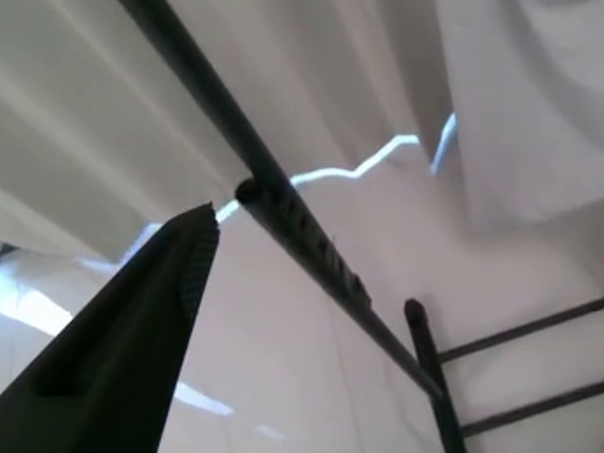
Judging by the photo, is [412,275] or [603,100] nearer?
[603,100]

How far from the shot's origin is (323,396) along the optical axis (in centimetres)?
111.3

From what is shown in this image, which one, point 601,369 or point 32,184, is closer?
point 601,369

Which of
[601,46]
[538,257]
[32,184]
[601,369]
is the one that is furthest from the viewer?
[32,184]

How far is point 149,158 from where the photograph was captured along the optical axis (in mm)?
1249

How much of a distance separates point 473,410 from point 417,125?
0.591 meters

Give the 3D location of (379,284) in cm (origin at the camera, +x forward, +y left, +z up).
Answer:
(118.6, -16.5, -12.2)

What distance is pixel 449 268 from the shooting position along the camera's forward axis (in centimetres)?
114.2

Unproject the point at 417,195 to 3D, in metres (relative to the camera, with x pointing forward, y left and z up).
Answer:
(1.253, -0.261, 0.070)

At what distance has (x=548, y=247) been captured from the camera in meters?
1.083

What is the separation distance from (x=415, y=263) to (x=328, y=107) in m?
0.375

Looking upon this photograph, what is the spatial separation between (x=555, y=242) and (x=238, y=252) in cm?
70.0

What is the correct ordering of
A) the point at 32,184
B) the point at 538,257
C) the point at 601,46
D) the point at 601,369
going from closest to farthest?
the point at 601,46 → the point at 601,369 → the point at 538,257 → the point at 32,184

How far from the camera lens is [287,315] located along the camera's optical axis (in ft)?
4.023

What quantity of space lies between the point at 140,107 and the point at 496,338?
2.640 feet

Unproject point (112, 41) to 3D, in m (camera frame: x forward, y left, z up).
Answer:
(0.996, 0.305, 0.305)

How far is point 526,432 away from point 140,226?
3.277 feet

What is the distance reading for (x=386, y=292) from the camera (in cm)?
116.9

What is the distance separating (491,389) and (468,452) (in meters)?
0.118

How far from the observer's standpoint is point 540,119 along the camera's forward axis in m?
0.580

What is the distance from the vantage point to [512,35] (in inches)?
20.15

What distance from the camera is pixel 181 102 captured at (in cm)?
110.9
